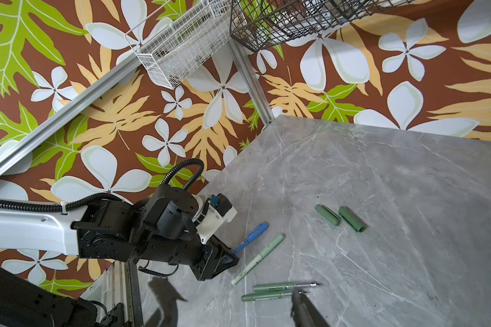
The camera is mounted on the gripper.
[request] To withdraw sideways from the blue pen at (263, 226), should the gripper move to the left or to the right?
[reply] Left
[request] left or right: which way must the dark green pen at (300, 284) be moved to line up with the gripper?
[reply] Left
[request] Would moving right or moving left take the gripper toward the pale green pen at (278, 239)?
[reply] Right
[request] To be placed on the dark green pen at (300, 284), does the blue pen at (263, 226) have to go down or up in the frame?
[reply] Down
